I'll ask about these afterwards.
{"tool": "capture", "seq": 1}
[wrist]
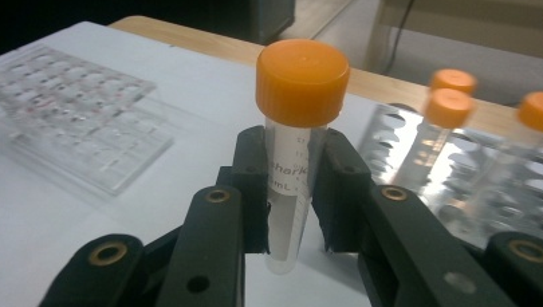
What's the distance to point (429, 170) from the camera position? Around 18.0 cm
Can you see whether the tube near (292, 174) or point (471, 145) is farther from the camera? Point (471, 145)
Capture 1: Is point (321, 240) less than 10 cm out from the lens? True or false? False
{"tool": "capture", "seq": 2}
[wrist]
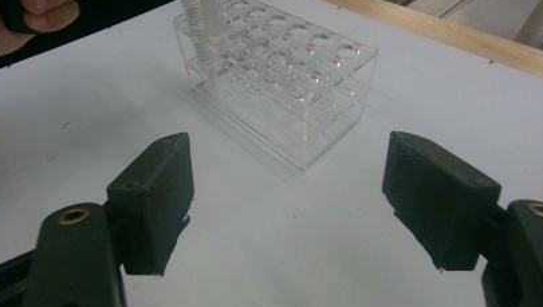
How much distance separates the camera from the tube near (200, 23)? Around 23.5 cm
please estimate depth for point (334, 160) Around 23.9 cm
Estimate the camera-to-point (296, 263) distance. Around 18.7 cm
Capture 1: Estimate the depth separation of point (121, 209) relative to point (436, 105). Around 10.5 cm
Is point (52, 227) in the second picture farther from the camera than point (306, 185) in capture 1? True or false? False
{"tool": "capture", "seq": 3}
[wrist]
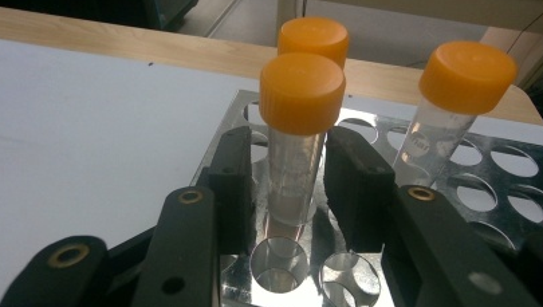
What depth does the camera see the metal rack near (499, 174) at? Around 12.6 cm
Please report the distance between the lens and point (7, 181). Around 19.6 cm
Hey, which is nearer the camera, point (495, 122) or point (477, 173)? Point (477, 173)
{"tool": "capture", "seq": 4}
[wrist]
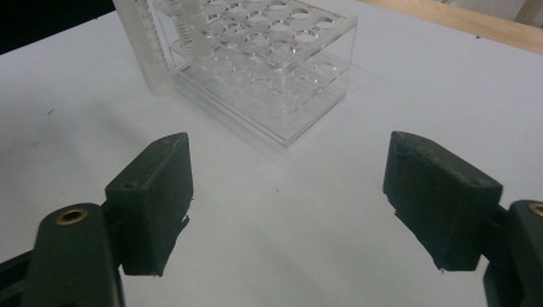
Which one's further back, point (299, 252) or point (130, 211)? Point (299, 252)
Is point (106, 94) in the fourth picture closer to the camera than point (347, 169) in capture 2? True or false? False
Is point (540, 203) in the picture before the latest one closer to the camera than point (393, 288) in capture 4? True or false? True
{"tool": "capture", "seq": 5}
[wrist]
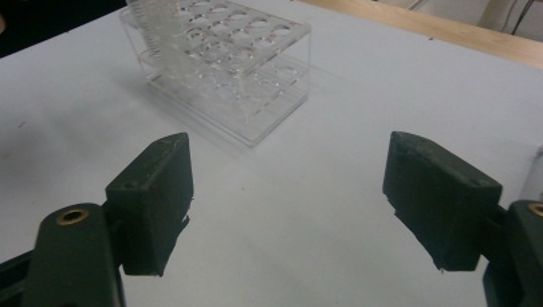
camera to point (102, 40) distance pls Around 37.5 cm
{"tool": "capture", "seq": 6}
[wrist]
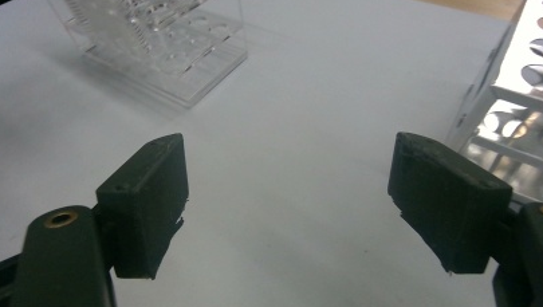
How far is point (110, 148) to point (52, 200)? Around 5.0 cm
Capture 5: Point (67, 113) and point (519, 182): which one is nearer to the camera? Point (519, 182)
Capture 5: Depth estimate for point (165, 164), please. Around 8.1 cm
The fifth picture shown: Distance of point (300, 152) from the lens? Around 23.8 cm
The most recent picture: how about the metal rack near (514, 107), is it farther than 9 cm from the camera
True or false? True
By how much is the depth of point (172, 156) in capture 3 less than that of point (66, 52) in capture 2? 13.6 cm
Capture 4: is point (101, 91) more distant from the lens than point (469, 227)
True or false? True
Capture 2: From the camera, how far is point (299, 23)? Around 24.1 cm
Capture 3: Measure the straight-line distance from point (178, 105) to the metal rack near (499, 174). Around 22.7 cm
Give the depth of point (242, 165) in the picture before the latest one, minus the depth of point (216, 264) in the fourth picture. 5.7 cm
